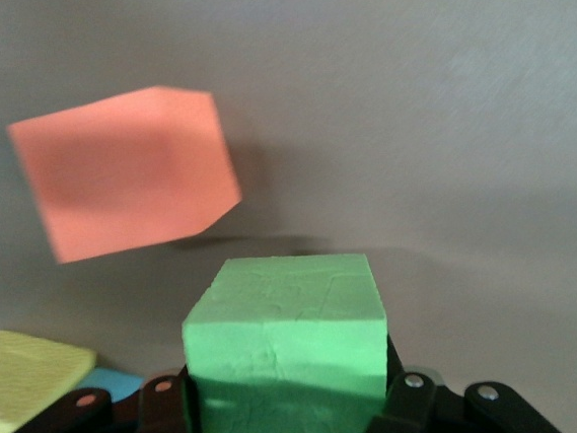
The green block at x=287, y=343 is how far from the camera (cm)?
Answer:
10.7cm
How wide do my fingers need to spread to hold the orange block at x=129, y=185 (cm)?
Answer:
5.8cm
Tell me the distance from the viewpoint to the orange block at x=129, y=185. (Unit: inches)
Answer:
5.9in
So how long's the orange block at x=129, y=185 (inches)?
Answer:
3.3in
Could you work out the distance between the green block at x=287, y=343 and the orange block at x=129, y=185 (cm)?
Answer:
9.0cm
